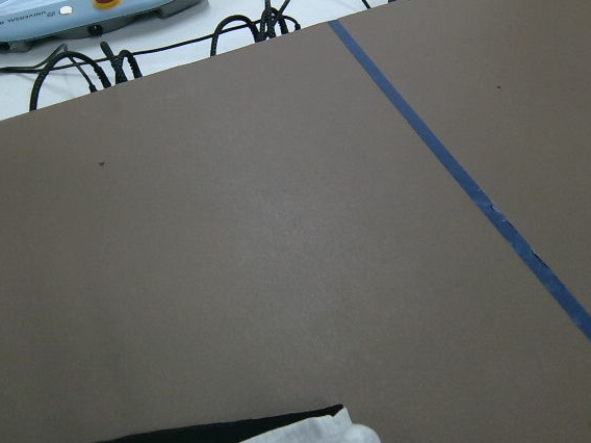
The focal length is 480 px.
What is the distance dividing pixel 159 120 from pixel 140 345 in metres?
0.176

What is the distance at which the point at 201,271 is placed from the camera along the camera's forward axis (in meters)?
0.281

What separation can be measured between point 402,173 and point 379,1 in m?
0.397

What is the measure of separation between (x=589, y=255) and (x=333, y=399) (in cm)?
17.1

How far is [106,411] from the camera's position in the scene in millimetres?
237

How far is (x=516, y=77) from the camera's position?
0.369 meters

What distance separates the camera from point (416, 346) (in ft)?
0.823

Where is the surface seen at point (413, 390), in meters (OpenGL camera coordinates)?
(0.059, -0.084, -0.238)

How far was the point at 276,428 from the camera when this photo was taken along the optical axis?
0.228m

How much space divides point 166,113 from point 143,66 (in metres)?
0.240

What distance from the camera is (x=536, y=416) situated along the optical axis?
228 millimetres

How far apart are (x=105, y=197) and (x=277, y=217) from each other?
11.6 centimetres

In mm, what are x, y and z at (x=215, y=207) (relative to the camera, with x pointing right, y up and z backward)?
(-51, 9, -309)

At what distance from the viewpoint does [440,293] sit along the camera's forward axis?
268mm

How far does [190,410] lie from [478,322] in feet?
0.510

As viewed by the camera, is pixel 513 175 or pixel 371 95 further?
pixel 371 95

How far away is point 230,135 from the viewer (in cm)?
34.6

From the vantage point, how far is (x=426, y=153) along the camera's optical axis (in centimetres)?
32.9

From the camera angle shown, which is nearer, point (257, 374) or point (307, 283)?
point (257, 374)

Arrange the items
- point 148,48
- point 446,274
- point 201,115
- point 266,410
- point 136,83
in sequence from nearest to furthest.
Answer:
point 266,410 → point 446,274 → point 201,115 → point 136,83 → point 148,48

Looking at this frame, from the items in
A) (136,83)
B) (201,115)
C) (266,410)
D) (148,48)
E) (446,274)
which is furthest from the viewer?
(148,48)

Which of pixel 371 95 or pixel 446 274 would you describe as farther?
pixel 371 95

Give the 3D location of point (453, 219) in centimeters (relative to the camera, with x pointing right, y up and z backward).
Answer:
(9.7, 0.1, -29.6)
